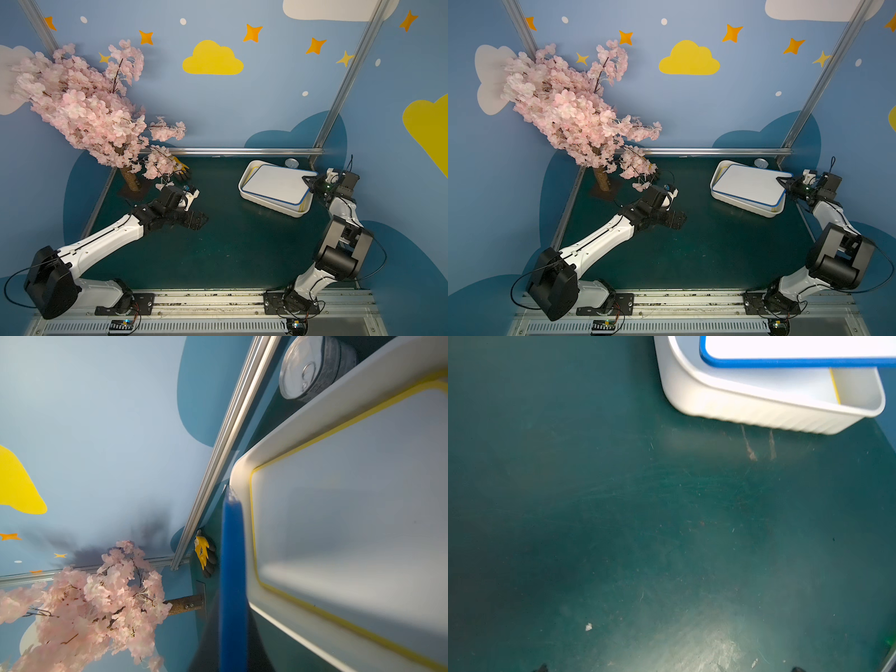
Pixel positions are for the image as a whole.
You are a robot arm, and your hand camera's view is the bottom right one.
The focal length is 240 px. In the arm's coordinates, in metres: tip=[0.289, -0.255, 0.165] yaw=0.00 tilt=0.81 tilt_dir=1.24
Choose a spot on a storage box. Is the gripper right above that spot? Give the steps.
Storage box: pixel (754, 408)
Where the gripper would land: (616, 634)
Error right in the picture ≈ 0.156 m
Error up in the picture ≈ 0.253 m
Picture right, in the arm's axes = (cos(yaw), sin(yaw)) = (cos(0.00), sin(0.00)) = (1.000, 0.000)
Picture up, in the arm's axes = (-sin(yaw), cos(yaw)) = (0.000, 1.000)
Move = error right * picture right + error up * picture up = 0.156 * (1.000, 0.000) + 0.253 * (0.000, 1.000) = (0.156, 0.253) m
Goal = tip + move = (0.289, -0.255) + (0.156, 0.253) = (0.445, -0.002) m
Length of the move = sqrt(0.156^2 + 0.253^2) = 0.297 m
Lined up (within 0.02 m)? 0.297 >= 0.02, so no
